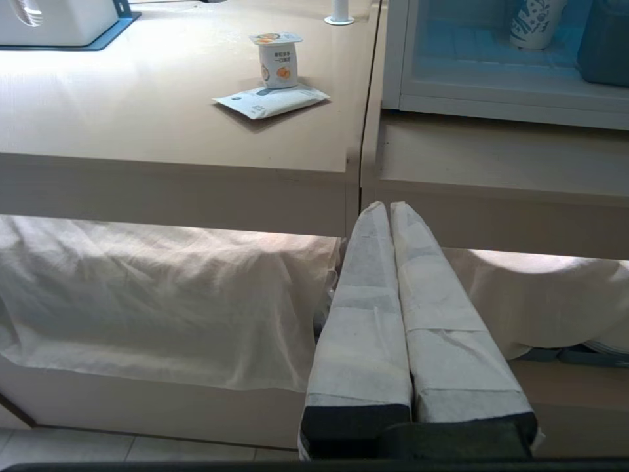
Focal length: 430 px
pixel [166, 73] distance to camera - 25.6in
pixel [41, 109] distance to camera - 22.7in
pixel [512, 63] distance to camera - 20.2in
pixel [78, 406] distance to camera - 40.5in
pixel [204, 266] distance to camera - 31.2in
pixel [299, 73] distance to camera - 24.9in
estimated depth of pixel [453, 169] - 17.7in
